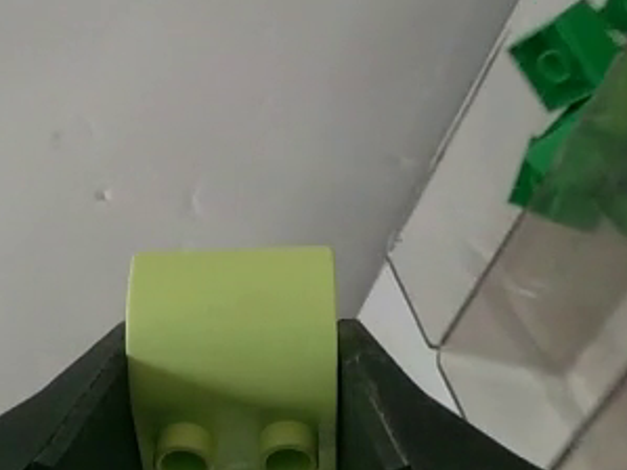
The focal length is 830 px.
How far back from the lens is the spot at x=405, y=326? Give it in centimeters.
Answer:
47.2 cm.
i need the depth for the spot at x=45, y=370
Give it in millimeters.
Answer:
601 mm.
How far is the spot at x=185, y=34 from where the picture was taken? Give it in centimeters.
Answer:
50.6 cm.
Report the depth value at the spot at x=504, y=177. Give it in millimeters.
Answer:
387 mm.
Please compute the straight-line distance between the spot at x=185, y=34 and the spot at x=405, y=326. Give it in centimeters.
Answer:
22.0 cm.
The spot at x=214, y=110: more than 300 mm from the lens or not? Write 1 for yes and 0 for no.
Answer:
1
